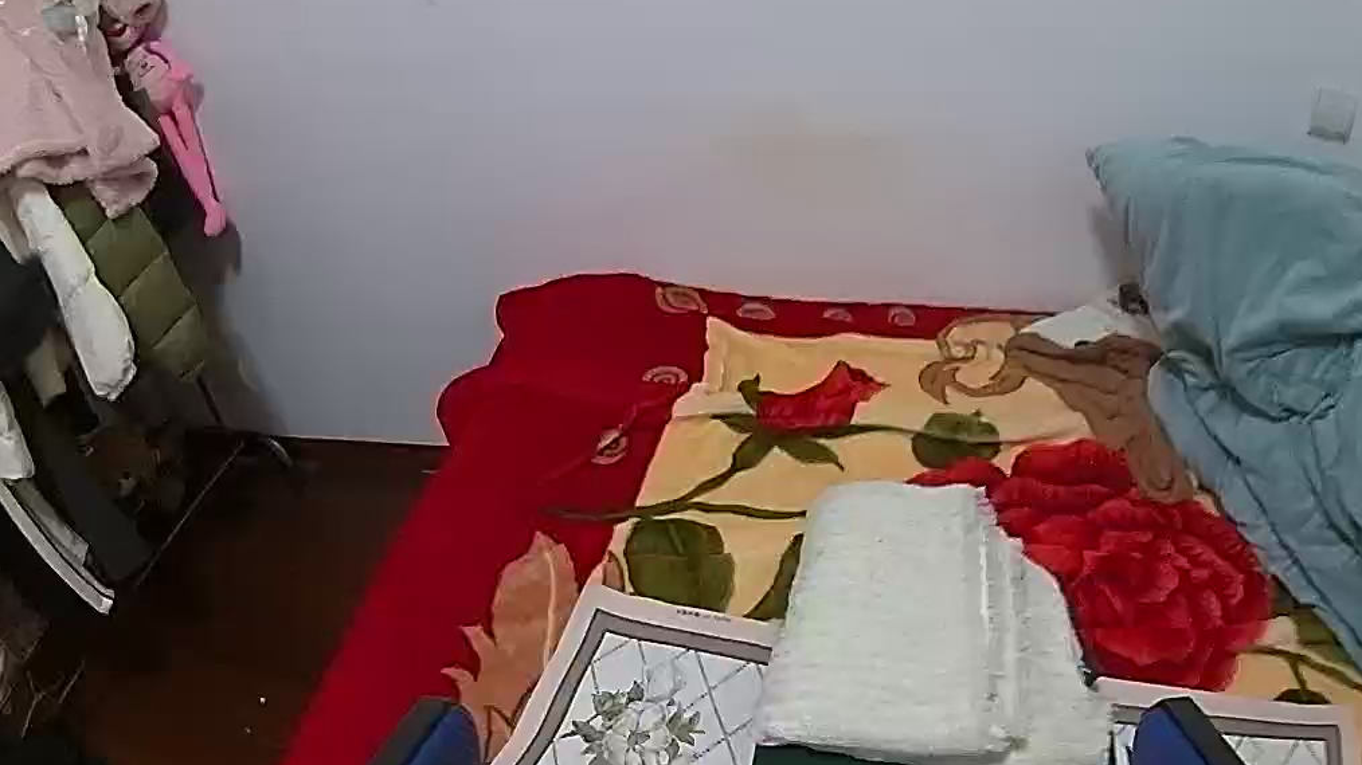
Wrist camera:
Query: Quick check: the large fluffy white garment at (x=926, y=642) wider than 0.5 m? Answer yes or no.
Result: No
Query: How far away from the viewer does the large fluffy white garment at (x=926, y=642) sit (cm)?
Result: 66 cm
